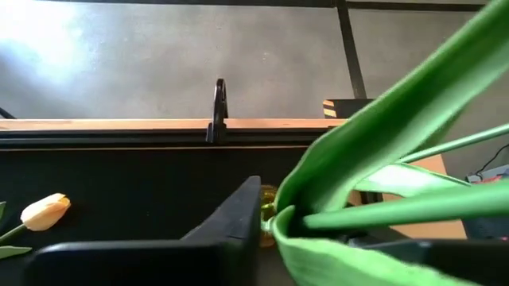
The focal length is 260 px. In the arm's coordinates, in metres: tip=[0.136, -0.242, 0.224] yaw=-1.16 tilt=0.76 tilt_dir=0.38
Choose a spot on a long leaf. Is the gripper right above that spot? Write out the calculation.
Long leaf: pixel (387, 129)
Where the gripper would land: (284, 187)
Gap right in the image ≈ 0.026 m
Gap up in the image ≈ 0.007 m
Image right, in the arm's axes = (cos(yaw), sin(yaw)) = (cos(-1.16), sin(-1.16)) = (0.399, -0.917)
Image up, in the arm's axes = (-sin(yaw), cos(yaw)) = (0.917, 0.399)
Move = gap right · image right + gap up · image up = 0.026 · (0.399, -0.917) + 0.007 · (0.917, 0.399) = (0.017, -0.021) m
New position = tip + move = (0.136, -0.242) + (0.017, -0.021) = (0.153, -0.263) m
Length of the move = √(0.017² + (-0.021)²) = 0.027 m
Lined up (within 0.02 m)? 0.027 ≥ 0.02, so no
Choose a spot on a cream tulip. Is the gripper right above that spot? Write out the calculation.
Cream tulip: pixel (41, 214)
Where the gripper would land: (284, 187)
Gap right in the image ≈ -0.252 m
Gap up in the image ≈ 0.014 m, after correcting for the viewing angle (in raw pixels, the point is below the landing spot)
Image right, in the arm's axes = (cos(yaw), sin(yaw)) = (cos(-1.16), sin(-1.16)) = (0.399, -0.917)
Image up, in the arm's axes = (-sin(yaw), cos(yaw)) = (0.917, 0.399)
Move = gap right · image right + gap up · image up = -0.252 · (0.399, -0.917) + 0.014 · (0.917, 0.399) = (-0.088, 0.237) m
New position = tip + move = (0.136, -0.242) + (-0.088, 0.237) = (0.048, -0.005) m
Length of the move = √((-0.088)² + 0.237²) = 0.253 m
Lined up (within 0.02 m)? 0.253 ≥ 0.02, so no
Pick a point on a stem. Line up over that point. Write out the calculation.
Stem: pixel (20, 227)
Where the gripper would land: (284, 187)
Gap right in the image ≈ -0.284 m
Gap up in the image ≈ 0.001 m
Image right, in the arm's axes = (cos(yaw), sin(yaw)) = (cos(-1.16), sin(-1.16)) = (0.399, -0.917)
Image up, in the arm's axes = (-sin(yaw), cos(yaw)) = (0.917, 0.399)
Move = gap right · image right + gap up · image up = -0.284 · (0.399, -0.917) + 0.001 · (0.917, 0.399) = (-0.112, 0.261) m
New position = tip + move = (0.136, -0.242) + (-0.112, 0.261) = (0.024, 0.019) m
Length of the move = √((-0.112)² + 0.261²) = 0.284 m
Lined up before the move (within 0.02 m)? 0.284 ≥ 0.02, so no
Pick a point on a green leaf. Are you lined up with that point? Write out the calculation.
Green leaf: pixel (9, 251)
Where the gripper would land: (284, 187)
Gap right in the image ≈ -0.282 m
Gap up in the image ≈ -0.024 m
Image right, in the arm's axes = (cos(yaw), sin(yaw)) = (cos(-1.16), sin(-1.16)) = (0.399, -0.917)
Image up, in the arm's axes = (-sin(yaw), cos(yaw)) = (0.917, 0.399)
Move = gap right · image right + gap up · image up = -0.282 · (0.399, -0.917) + (-0.024) · (0.917, 0.399) = (-0.135, 0.249) m
New position = tip + move = (0.136, -0.242) + (-0.135, 0.249) = (0.001, 0.007) m
Length of the move = √((-0.135)² + 0.249²) = 0.283 m
Lined up (within 0.02 m)? 0.283 ≥ 0.02, so no
